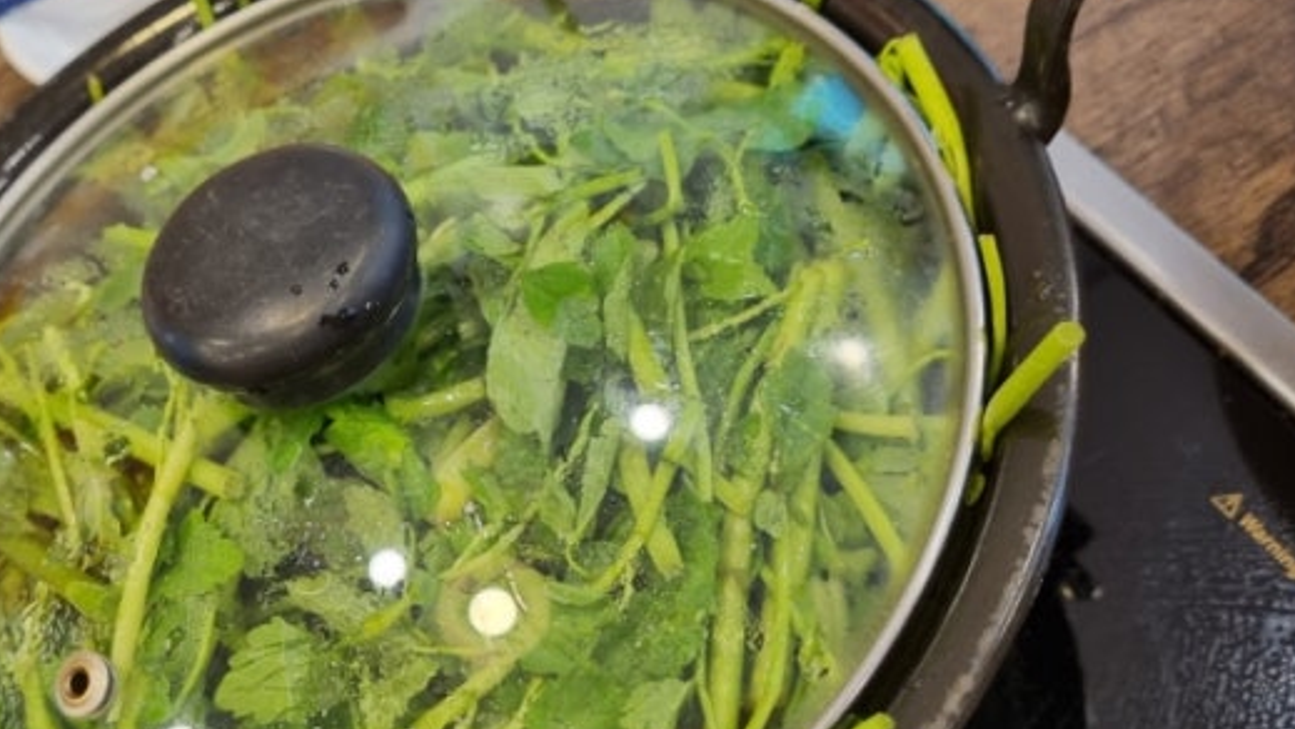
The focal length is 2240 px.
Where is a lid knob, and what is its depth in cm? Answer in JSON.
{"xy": [285, 275], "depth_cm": 48.7}
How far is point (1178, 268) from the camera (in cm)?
58.1
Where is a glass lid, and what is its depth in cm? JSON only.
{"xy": [422, 498], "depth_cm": 49.8}
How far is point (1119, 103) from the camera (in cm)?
61.8
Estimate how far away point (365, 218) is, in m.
0.487
